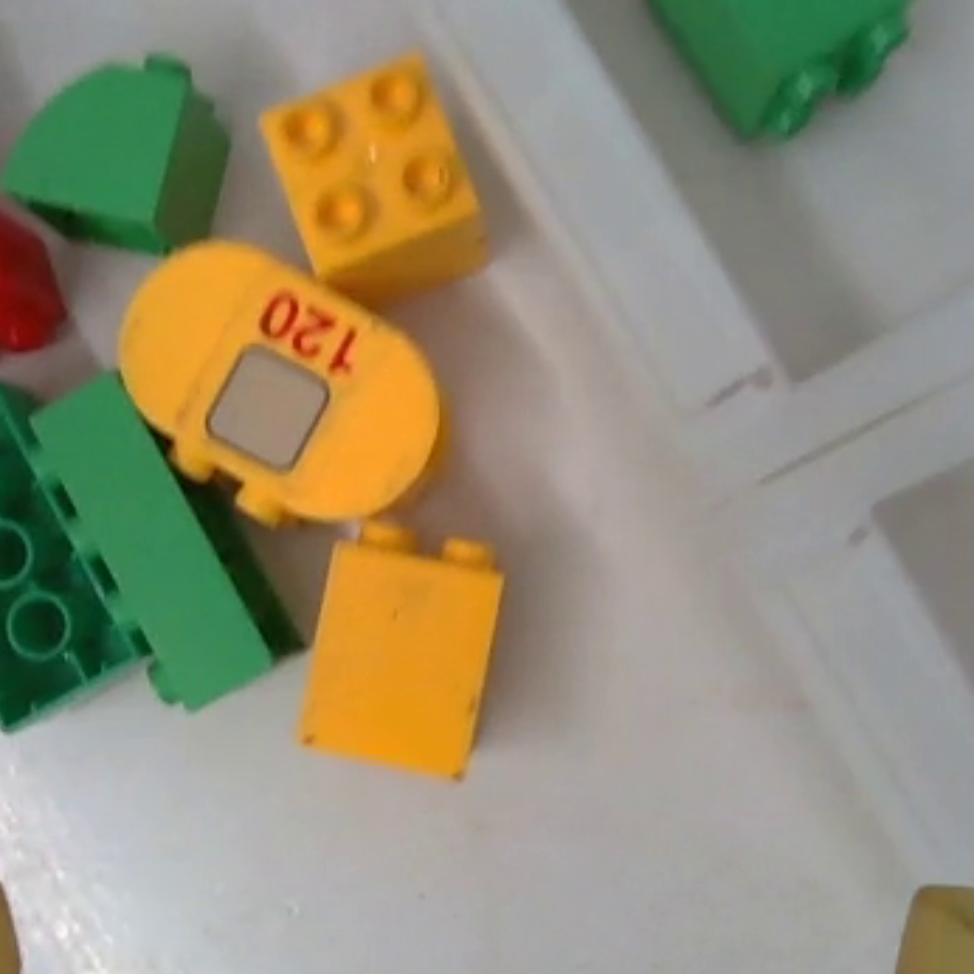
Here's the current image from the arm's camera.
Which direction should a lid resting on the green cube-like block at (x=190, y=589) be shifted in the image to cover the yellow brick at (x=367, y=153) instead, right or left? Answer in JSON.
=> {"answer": "right"}
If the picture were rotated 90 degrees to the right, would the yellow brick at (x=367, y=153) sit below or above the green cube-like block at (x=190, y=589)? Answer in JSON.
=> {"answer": "below"}
